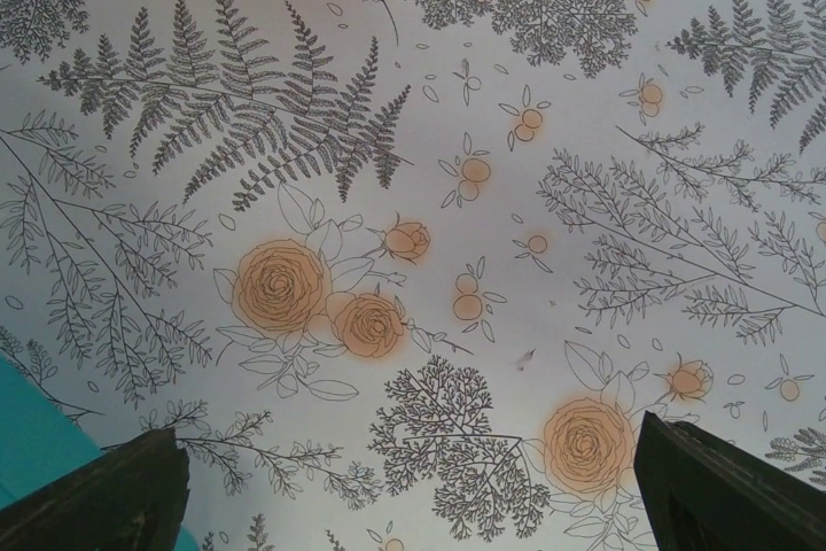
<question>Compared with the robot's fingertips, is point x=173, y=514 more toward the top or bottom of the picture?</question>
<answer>Bottom.</answer>
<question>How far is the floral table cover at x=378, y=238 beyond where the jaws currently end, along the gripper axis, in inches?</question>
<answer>Approx. 5.1 in.</answer>
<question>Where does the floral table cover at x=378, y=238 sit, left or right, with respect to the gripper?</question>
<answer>Left.</answer>
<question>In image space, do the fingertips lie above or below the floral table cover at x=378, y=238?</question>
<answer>Below.</answer>
